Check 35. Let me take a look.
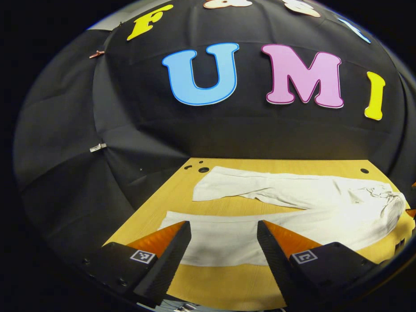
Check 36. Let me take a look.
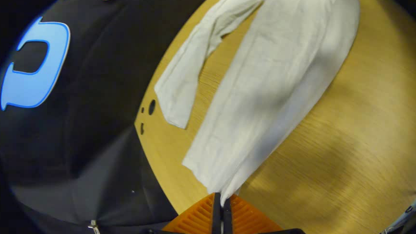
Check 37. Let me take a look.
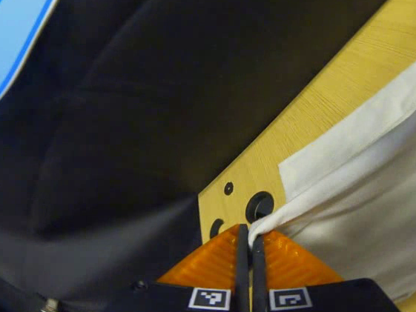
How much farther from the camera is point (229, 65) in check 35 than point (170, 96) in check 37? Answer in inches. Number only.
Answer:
6.4
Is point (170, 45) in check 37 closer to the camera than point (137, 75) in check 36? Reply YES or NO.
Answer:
YES.
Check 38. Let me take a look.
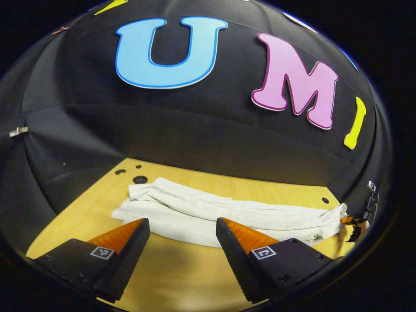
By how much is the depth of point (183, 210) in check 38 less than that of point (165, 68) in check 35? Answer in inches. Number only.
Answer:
6.1
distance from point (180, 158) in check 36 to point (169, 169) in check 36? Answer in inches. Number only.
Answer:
2.0
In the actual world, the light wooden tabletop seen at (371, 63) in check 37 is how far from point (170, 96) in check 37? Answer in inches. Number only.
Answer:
9.9
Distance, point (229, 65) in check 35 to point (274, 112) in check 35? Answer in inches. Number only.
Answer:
10.3
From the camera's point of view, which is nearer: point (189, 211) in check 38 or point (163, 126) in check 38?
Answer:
point (189, 211) in check 38
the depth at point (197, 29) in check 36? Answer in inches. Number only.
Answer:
14.0
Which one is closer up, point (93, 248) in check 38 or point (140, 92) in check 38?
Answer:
point (93, 248) in check 38
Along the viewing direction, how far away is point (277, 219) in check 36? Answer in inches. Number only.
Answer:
4.9
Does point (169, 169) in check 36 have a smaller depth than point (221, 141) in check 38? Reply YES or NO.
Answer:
YES.
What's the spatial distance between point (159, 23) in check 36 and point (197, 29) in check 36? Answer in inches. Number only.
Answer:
6.7
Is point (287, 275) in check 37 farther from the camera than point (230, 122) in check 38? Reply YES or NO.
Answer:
NO.
